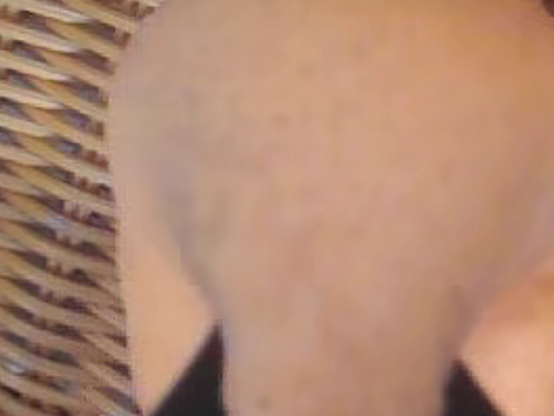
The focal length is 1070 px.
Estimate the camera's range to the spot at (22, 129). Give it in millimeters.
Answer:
190 millimeters
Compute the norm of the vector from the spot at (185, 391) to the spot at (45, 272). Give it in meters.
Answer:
0.103 meters
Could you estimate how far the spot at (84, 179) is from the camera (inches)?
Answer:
7.5 inches
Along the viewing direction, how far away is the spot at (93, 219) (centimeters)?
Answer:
19.2 centimeters
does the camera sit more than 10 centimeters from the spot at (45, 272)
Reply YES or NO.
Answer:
YES
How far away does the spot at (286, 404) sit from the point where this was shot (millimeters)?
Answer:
89 millimeters
